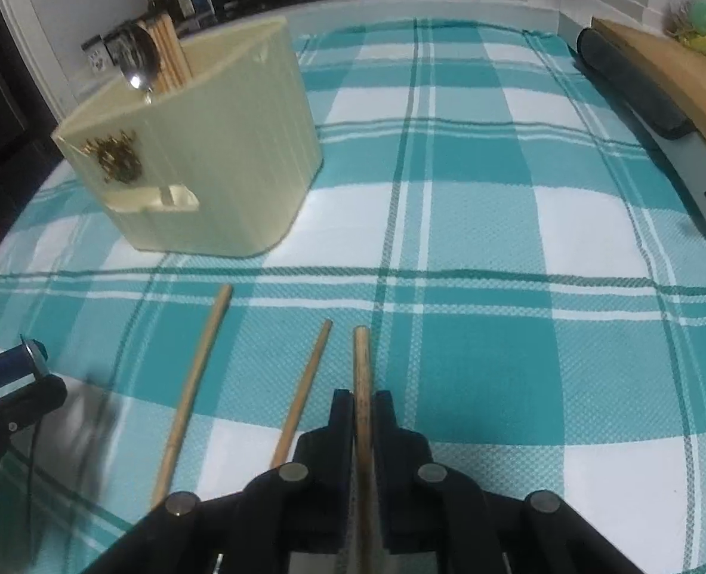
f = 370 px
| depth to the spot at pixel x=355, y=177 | 26.8 centimeters |
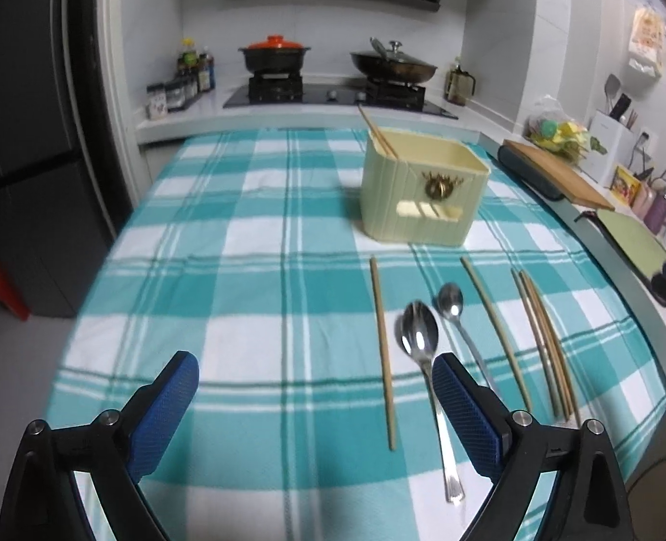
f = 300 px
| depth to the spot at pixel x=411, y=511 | 16.9 centimeters |
